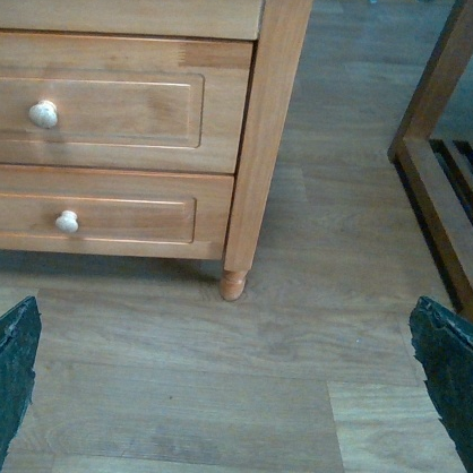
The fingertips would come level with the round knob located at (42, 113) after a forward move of 0.32 meters.
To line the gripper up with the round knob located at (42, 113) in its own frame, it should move 0.13 meters left and 0.06 meters down.
